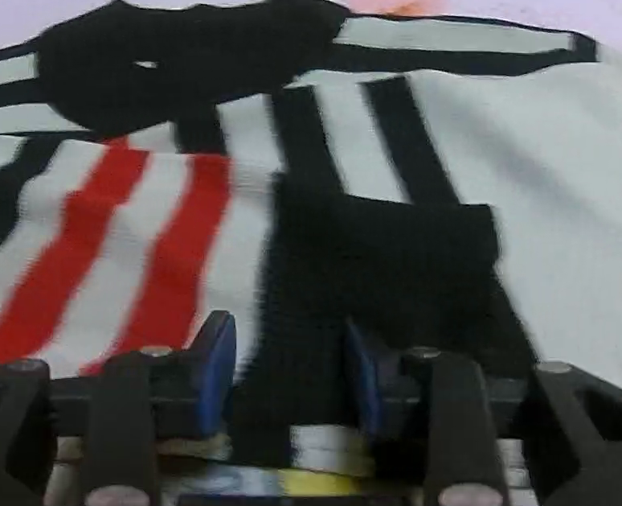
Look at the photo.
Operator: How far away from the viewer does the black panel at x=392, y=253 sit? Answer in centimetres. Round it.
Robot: 18 cm
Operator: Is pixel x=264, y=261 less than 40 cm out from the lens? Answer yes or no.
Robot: Yes
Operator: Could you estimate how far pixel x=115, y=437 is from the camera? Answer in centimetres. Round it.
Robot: 7 cm
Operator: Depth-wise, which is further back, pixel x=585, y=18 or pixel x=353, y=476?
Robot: Pixel x=585, y=18
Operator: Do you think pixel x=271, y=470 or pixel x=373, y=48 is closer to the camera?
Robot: Pixel x=271, y=470
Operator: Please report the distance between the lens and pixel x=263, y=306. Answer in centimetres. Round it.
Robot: 17 cm
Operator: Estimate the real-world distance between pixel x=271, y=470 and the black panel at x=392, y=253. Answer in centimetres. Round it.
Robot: 7 cm
